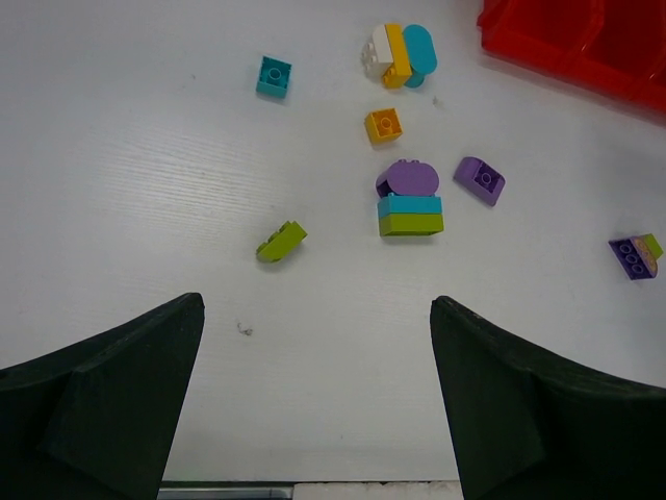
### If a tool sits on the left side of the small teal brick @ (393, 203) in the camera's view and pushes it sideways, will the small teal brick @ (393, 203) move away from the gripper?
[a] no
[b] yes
b

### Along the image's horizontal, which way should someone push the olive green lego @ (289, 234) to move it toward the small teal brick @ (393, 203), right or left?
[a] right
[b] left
a

